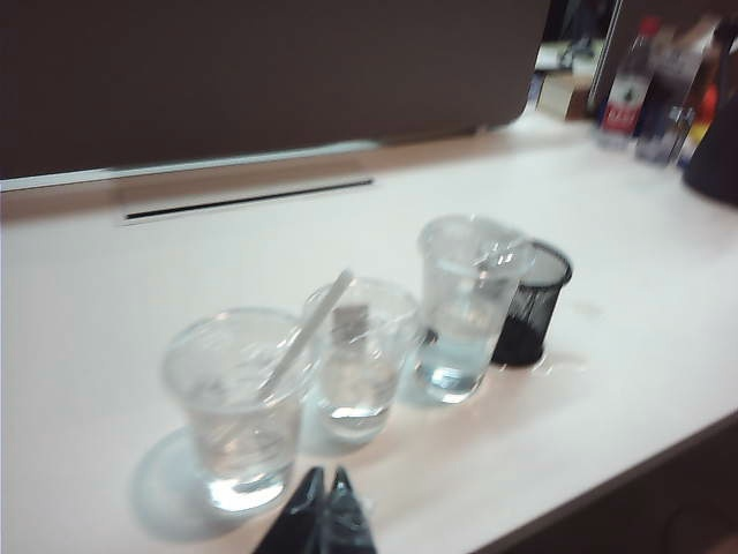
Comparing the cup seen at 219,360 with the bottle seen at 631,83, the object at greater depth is the bottle.
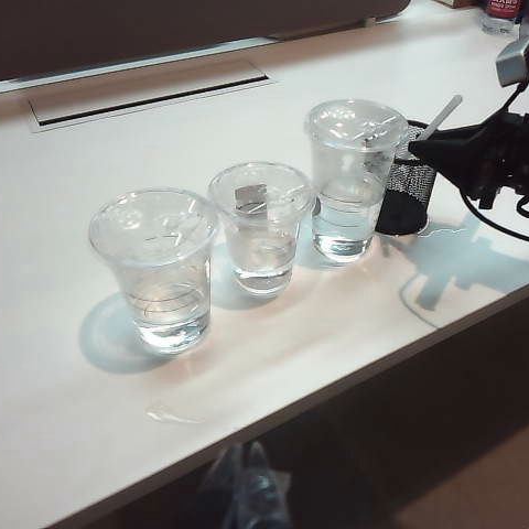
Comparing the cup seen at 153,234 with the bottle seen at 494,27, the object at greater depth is the bottle.
